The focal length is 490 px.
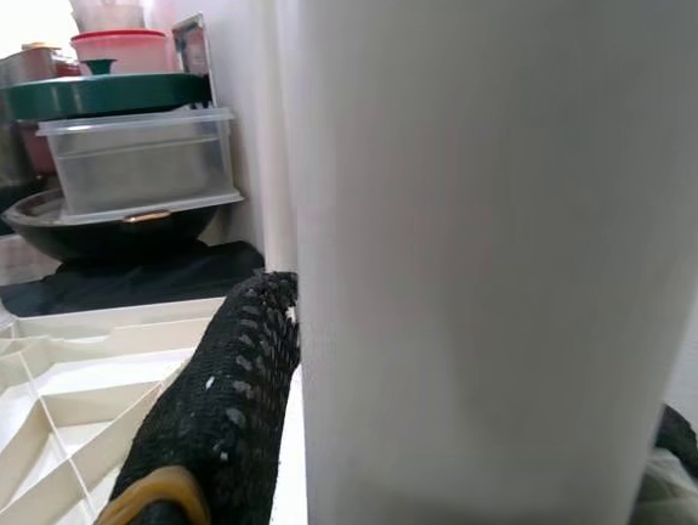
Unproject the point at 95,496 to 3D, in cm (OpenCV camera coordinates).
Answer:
(-16.8, 15.5, 32.0)

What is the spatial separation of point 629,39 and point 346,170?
0.080 ft

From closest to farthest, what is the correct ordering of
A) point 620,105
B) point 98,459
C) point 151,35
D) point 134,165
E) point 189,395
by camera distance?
1. point 620,105
2. point 189,395
3. point 98,459
4. point 134,165
5. point 151,35

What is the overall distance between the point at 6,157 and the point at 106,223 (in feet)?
1.41

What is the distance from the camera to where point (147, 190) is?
0.76m

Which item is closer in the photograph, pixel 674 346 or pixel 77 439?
pixel 674 346

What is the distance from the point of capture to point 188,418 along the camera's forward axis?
0.205ft

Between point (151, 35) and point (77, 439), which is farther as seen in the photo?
point (151, 35)

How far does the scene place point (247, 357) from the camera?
2.56 inches

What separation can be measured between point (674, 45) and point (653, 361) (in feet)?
0.10

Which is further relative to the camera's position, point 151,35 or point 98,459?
point 151,35

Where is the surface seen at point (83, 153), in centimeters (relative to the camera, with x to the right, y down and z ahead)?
(-39.2, -16.0, 71.0)

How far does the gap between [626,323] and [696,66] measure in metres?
0.02

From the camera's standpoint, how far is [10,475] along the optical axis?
0.34 metres

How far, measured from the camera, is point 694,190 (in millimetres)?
43

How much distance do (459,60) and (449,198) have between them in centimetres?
1.1

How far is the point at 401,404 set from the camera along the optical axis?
0.05m

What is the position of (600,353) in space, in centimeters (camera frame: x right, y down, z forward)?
(2.3, 0.8, 4.6)

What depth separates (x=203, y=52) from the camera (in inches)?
31.71

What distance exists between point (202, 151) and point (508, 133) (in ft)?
2.58

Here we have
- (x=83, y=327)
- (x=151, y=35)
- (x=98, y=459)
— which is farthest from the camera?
(x=151, y=35)

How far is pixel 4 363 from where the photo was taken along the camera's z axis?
0.48 metres

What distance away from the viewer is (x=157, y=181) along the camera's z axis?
2.489ft
